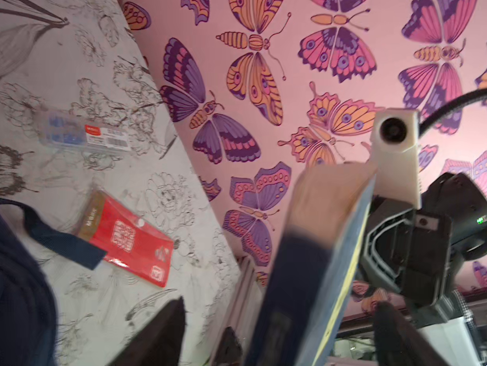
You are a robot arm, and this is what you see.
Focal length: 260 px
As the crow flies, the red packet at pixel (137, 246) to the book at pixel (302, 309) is 39.8 cm.
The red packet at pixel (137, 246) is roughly 7.6 cm across.
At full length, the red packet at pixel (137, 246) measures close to 16.0 cm.
